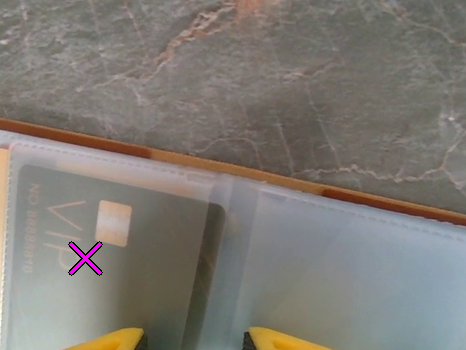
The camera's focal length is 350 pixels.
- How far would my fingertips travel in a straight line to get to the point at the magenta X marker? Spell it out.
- thirty-eight millimetres
